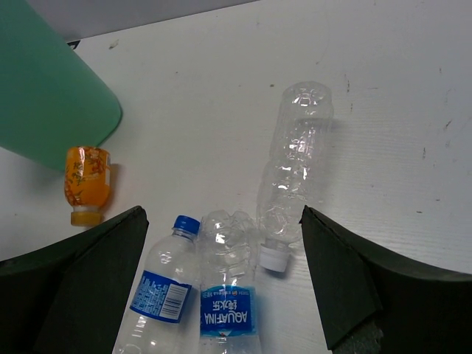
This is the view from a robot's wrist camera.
Input: Which of these two is farther away from the gripper's fingertips: the white cap @ (274, 259) or the orange bottle?
[1] the orange bottle
[2] the white cap
Output: 1
Input: is the robot's hand on the left or right of the blue cap @ (184, 223) in this shot?
[1] left
[2] right
Output: 2
Input: Considering only the vertical axis of the image, is the orange bottle down or up from the blue cap @ (184, 223)?
[1] down
[2] up
Output: 2
Input: Will the fingertips go beyond the blue cap @ (184, 223) if the gripper is pushed forward 0.2 meters?
[1] Yes
[2] No
Output: 1
